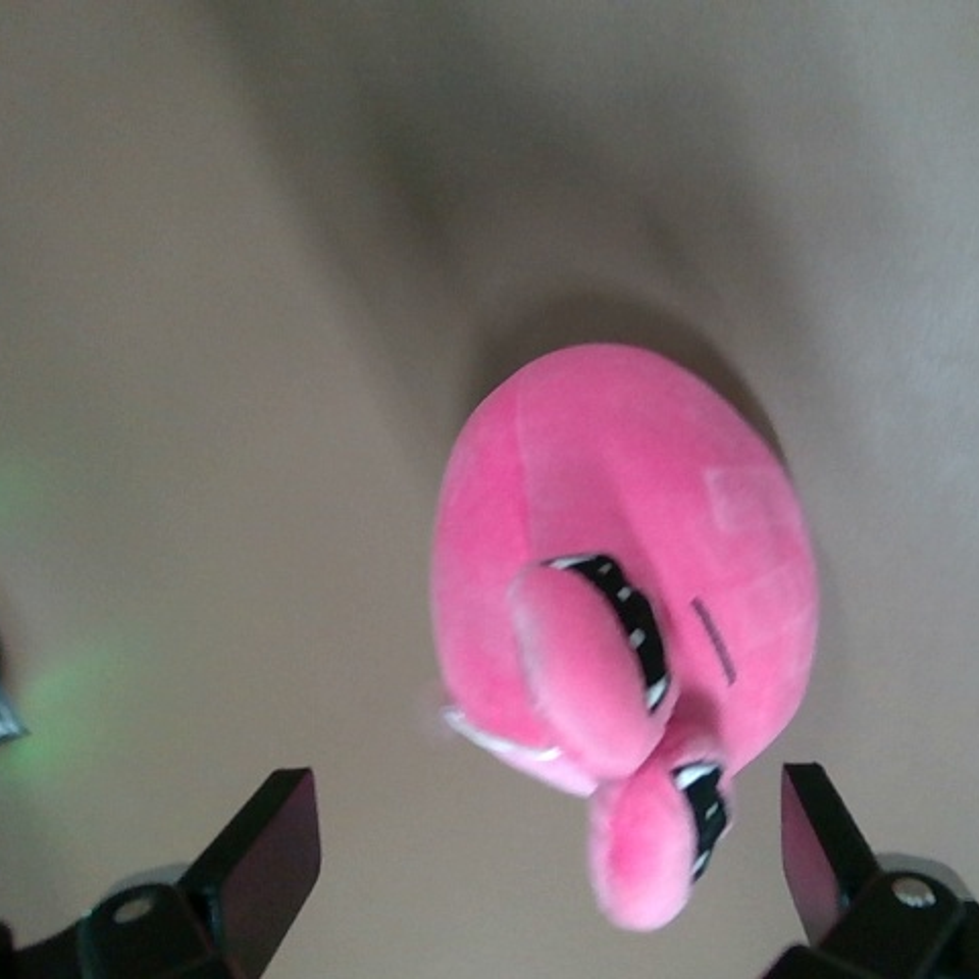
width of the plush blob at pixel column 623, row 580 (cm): 15.0
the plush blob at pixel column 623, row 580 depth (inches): 9.0
